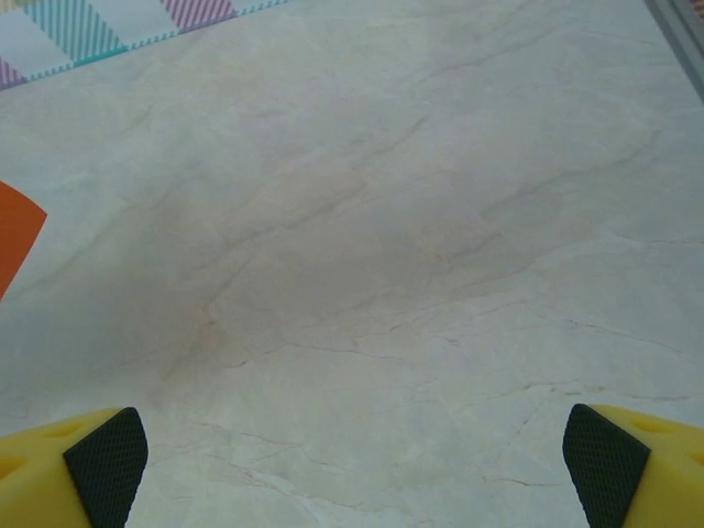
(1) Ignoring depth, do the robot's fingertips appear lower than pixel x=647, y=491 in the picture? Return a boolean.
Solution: false
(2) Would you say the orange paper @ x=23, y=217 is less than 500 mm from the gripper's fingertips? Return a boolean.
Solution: true
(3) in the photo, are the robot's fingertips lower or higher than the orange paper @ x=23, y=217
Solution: lower
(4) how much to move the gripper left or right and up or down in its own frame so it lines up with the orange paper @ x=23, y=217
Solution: left 260 mm, down 44 mm
